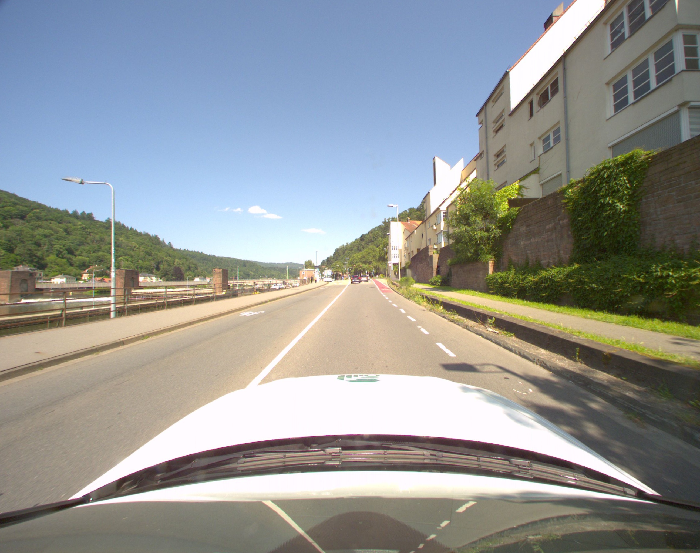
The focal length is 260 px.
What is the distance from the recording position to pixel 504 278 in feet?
44.4

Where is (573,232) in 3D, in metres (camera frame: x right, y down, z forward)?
(8.38, -1.61, 10.02)

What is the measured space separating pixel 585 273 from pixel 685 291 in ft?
8.26

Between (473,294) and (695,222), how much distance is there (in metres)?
8.59

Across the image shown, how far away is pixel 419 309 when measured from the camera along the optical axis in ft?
38.9

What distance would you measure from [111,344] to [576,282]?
13.7 m

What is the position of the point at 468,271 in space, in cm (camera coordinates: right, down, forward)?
(802, -24, 1856)

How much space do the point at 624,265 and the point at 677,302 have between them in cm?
162

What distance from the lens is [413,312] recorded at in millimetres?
10775

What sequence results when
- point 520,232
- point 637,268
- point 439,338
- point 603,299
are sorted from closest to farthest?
point 439,338, point 637,268, point 603,299, point 520,232

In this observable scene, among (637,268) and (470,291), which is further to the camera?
(470,291)

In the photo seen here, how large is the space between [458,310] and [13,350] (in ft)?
38.2

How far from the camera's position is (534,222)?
1266 cm

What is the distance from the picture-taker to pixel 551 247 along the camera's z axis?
11.5 meters

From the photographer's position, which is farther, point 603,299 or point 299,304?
point 299,304

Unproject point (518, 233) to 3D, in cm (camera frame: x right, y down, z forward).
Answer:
(867, -218, 1390)

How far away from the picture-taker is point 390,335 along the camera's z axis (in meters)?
6.63

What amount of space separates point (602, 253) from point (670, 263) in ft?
9.63

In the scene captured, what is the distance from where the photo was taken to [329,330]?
748cm

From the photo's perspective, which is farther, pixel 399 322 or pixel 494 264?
pixel 494 264

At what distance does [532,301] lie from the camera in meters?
11.0

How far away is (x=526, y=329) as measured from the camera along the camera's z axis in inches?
220

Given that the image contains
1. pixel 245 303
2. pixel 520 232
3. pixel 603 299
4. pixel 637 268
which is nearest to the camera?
pixel 637 268
